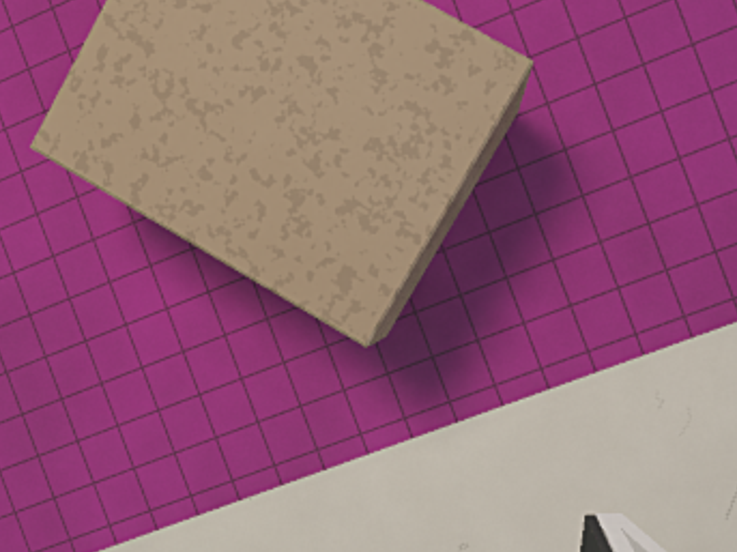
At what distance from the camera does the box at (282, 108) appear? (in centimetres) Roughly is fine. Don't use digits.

Twenty-three centimetres

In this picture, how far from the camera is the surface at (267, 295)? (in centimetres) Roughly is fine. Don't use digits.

Twenty-nine centimetres

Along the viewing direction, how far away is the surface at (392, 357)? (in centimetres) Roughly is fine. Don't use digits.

Twenty-nine centimetres

